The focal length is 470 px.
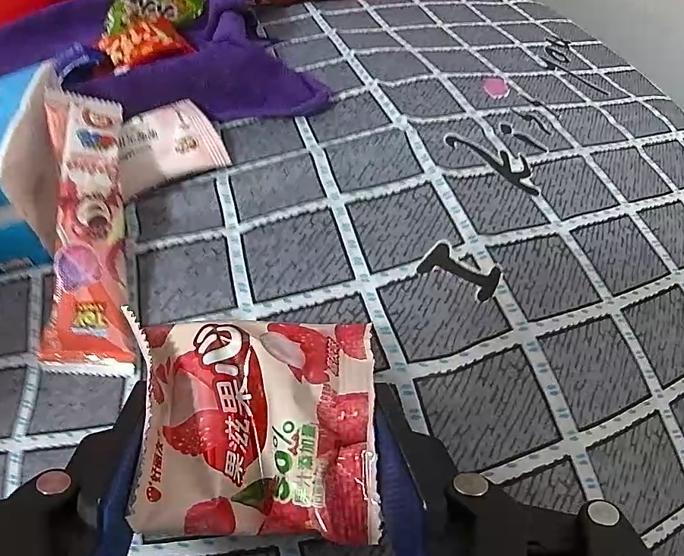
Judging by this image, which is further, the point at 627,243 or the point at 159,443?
the point at 627,243

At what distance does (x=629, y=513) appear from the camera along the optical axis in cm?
10.7

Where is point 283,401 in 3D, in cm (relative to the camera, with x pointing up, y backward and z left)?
(-2.9, -10.6, 1.3)

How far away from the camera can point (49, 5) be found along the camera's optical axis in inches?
12.68

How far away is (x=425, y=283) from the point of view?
161 millimetres

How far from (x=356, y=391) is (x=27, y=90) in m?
0.181

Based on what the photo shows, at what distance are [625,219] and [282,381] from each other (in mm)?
162

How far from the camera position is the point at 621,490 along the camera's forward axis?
0.111 meters

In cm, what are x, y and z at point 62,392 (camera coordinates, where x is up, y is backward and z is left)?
(-4.0, -13.6, 9.4)

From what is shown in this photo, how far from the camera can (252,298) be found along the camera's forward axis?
160 millimetres

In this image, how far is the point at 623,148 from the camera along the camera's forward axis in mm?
206

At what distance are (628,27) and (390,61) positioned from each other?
13.05 inches

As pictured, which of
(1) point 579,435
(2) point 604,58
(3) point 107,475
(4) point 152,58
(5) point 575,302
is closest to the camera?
(3) point 107,475

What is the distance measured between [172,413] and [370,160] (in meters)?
0.139

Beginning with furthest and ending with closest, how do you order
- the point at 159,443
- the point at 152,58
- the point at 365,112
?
1. the point at 152,58
2. the point at 365,112
3. the point at 159,443

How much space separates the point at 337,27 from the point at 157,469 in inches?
11.46

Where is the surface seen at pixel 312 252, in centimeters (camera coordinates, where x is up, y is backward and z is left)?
(0.9, -17.1, 1.1)

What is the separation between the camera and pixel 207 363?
0.109 m

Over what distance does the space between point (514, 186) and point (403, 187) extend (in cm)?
4.9

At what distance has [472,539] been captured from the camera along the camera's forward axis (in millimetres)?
67

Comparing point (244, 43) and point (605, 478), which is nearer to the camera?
point (605, 478)

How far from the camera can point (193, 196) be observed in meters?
0.191

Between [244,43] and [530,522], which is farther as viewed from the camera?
[244,43]
